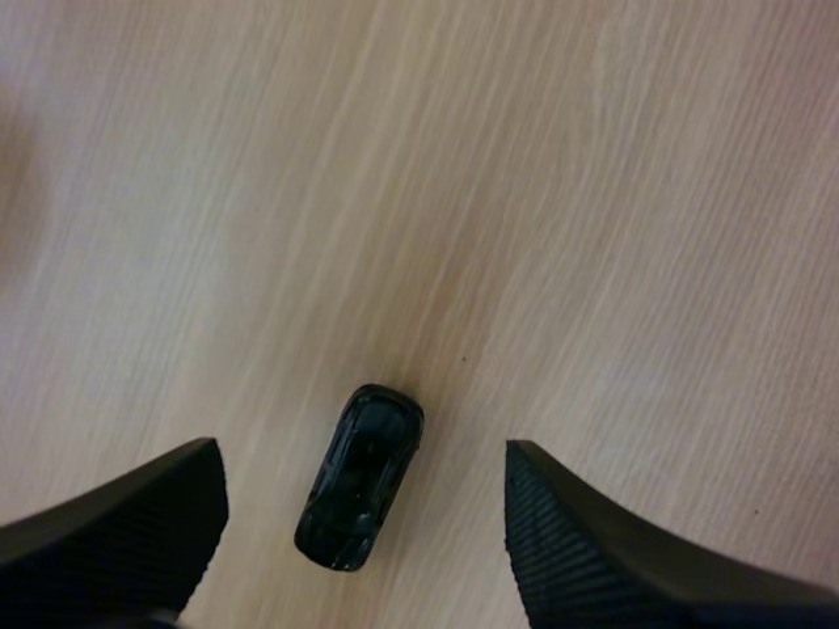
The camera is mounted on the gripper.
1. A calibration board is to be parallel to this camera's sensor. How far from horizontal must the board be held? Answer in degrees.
4°.
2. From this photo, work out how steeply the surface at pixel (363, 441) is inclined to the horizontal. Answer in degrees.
8°.
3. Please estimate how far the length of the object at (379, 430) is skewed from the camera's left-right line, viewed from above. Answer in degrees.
66°.
